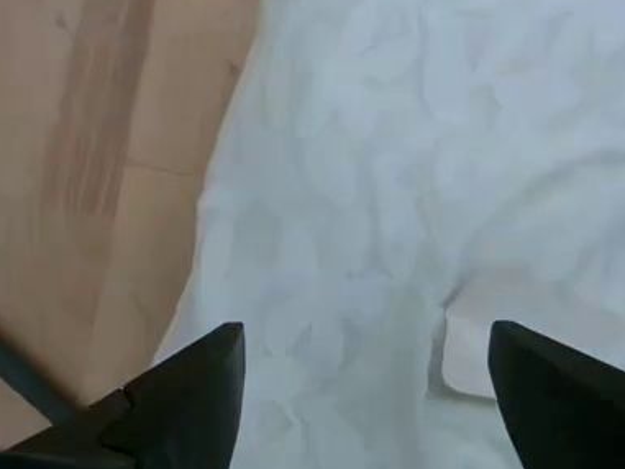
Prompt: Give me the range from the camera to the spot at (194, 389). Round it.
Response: 7 centimeters

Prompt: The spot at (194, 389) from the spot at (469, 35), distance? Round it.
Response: 12 centimeters

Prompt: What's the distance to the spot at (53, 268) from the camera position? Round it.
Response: 19 centimeters

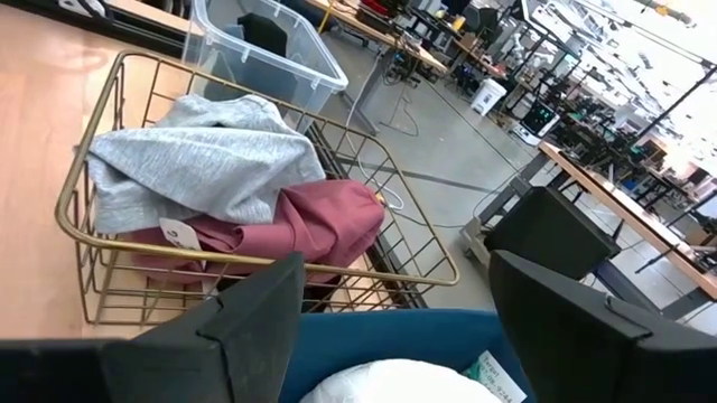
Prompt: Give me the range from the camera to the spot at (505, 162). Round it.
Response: 479 centimeters

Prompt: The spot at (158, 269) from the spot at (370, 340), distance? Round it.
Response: 17 centimeters

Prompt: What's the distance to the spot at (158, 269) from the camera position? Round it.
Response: 28 centimeters

